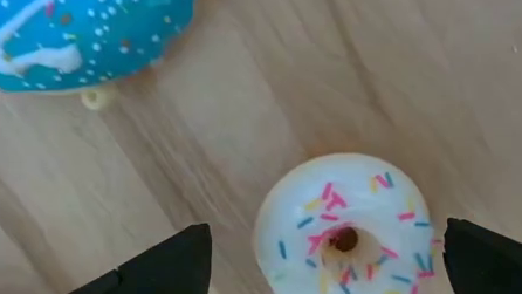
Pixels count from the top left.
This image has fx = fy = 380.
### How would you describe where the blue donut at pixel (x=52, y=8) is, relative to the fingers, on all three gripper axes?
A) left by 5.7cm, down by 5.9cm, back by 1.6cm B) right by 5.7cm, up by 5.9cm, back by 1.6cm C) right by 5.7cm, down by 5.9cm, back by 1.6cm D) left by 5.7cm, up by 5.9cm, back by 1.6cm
D) left by 5.7cm, up by 5.9cm, back by 1.6cm

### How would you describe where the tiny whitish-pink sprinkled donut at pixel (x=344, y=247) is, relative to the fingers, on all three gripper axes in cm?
right by 0.6cm, down by 0.6cm, forward by 0.0cm

